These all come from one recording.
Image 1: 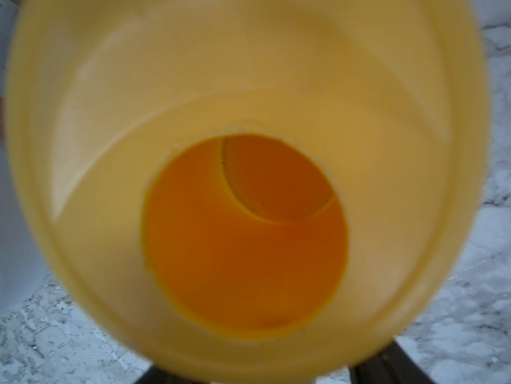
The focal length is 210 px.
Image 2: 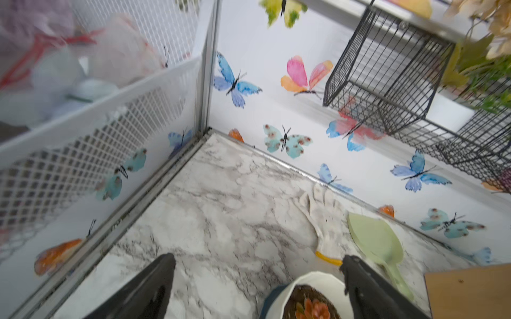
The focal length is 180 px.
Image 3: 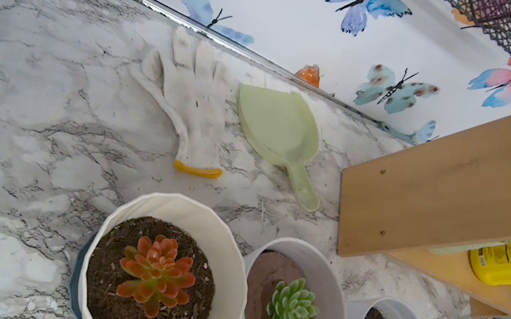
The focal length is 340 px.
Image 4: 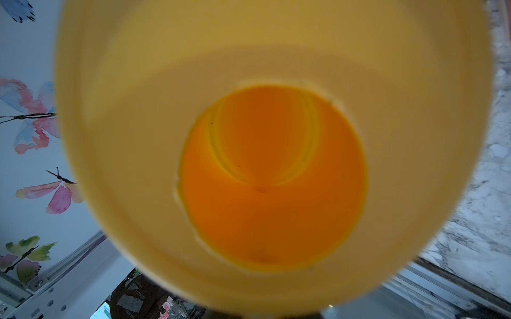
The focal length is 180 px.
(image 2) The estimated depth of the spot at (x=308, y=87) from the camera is 44.4 centimetres.
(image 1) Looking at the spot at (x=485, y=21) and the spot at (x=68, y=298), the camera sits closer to the spot at (x=485, y=21).
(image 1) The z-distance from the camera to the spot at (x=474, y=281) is 13.9 centimetres.
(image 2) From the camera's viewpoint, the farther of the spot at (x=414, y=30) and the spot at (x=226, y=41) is the spot at (x=226, y=41).
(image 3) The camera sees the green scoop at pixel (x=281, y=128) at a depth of 56.6 centimetres.
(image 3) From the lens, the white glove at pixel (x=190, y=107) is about 46.7 centimetres away.
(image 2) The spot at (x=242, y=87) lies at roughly 49.7 centimetres from the camera.
